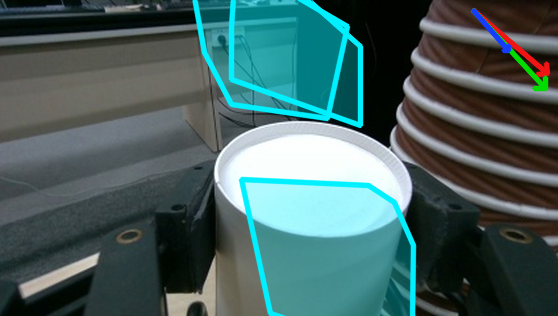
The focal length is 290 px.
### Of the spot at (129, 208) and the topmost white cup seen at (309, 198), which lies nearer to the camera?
the topmost white cup seen at (309, 198)

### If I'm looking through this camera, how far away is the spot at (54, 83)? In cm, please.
112.1 cm

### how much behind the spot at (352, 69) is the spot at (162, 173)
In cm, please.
30.4 cm

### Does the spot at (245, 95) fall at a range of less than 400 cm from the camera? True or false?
true

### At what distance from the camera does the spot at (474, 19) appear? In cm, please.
9.4 cm

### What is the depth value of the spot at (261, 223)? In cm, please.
6.6 cm

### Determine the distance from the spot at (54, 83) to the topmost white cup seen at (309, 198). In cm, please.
140.9 cm

